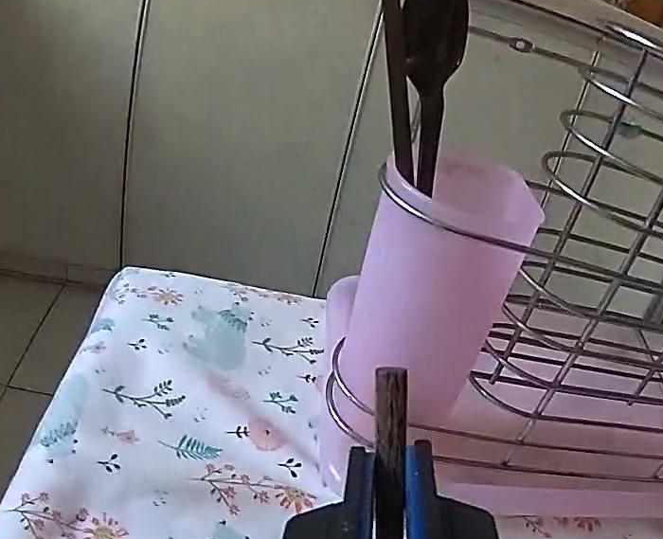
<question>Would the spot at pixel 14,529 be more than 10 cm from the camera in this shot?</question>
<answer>Yes</answer>
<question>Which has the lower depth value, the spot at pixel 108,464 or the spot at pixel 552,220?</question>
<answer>The spot at pixel 108,464</answer>
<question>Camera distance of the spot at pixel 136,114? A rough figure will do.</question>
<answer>About 97 cm</answer>
